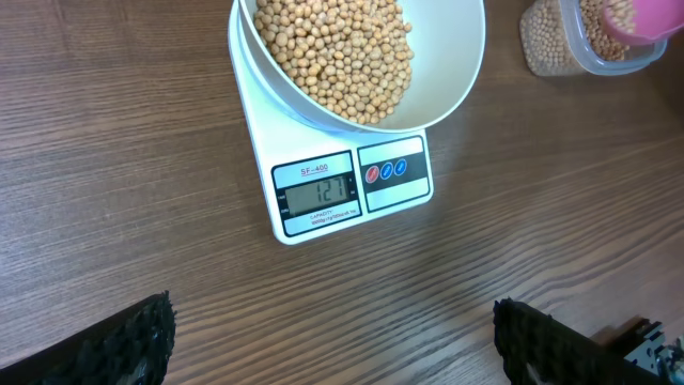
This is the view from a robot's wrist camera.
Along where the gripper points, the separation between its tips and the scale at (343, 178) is 7.3 inches.
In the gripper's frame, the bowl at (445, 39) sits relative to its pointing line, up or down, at 2.4 inches up.
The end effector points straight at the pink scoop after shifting 11.4 inches right and 3.0 inches up.
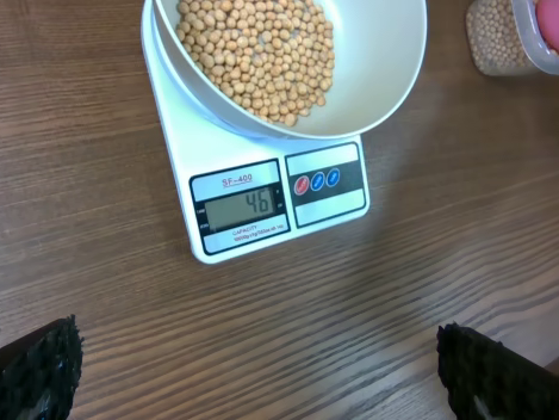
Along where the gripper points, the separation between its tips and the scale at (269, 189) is 7.2 inches.
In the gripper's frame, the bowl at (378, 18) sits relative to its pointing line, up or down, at 2.8 inches up.
